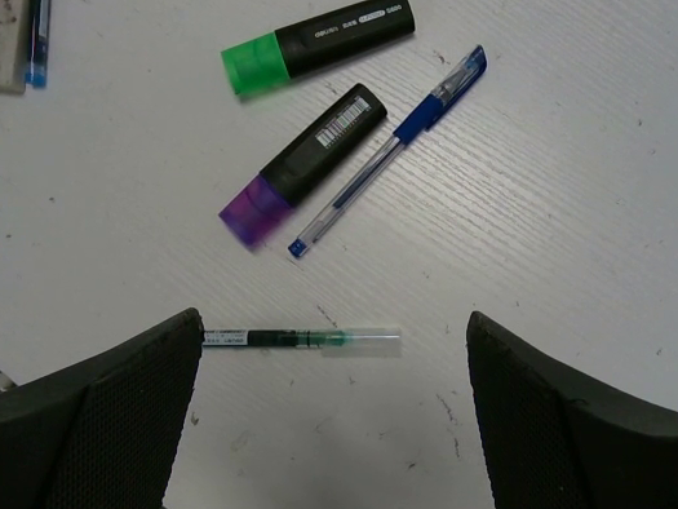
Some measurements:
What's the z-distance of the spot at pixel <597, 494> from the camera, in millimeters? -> 68 mm
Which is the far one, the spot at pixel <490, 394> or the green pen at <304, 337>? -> the green pen at <304, 337>
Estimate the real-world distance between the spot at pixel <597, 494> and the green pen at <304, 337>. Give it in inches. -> 8.3 in
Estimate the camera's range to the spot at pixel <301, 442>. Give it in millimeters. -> 276 mm
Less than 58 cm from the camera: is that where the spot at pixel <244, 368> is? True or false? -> true
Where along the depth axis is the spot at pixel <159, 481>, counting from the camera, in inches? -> 4.6 in
